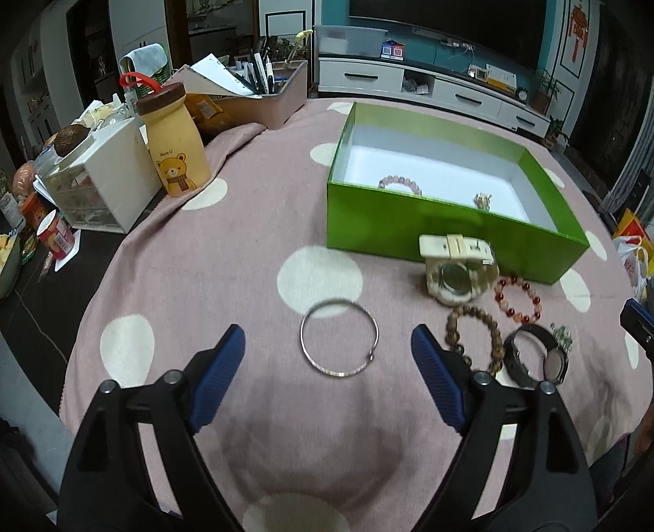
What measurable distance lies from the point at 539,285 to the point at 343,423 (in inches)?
9.91

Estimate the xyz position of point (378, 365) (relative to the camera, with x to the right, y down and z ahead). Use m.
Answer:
(0.037, 0.077, 0.168)

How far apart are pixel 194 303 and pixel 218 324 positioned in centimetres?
3.2

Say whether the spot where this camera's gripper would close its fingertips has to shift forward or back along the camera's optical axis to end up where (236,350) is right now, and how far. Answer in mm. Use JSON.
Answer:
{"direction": "back", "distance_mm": 29}

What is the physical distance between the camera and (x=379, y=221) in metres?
0.193

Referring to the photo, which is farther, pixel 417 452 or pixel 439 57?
pixel 439 57

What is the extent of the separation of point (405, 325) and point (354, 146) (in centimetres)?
26.8

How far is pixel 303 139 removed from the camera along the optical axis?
0.362 meters

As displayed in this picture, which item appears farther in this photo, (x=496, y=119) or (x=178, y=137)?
(x=496, y=119)

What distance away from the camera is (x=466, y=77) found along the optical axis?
1.337 m

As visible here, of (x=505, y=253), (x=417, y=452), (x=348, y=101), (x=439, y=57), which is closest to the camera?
(x=417, y=452)

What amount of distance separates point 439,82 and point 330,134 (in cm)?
166.0

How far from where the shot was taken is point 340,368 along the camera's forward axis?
0.166 m

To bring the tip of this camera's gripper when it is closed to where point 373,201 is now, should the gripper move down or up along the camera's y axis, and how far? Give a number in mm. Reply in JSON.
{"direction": "up", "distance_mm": 76}

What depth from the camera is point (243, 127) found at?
0.349 m

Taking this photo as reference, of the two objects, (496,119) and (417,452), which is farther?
(496,119)

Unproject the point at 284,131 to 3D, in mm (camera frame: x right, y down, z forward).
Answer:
(-71, -213, 380)

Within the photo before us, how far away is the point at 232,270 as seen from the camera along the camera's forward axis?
0.701 feet

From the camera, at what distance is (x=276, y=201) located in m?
0.270

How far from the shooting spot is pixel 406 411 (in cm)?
14.6

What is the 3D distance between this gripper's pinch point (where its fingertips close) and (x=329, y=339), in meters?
0.055

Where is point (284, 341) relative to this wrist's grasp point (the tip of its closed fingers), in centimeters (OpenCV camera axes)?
(-3.1, 2.6, 4.7)

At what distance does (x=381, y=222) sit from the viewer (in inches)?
7.60

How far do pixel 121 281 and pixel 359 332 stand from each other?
230 mm

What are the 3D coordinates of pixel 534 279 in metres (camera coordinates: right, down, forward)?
(0.228, 0.022, 0.206)

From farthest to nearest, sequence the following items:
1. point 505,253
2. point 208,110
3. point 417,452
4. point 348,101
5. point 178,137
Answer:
point 348,101 → point 208,110 → point 178,137 → point 505,253 → point 417,452

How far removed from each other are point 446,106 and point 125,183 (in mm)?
2015
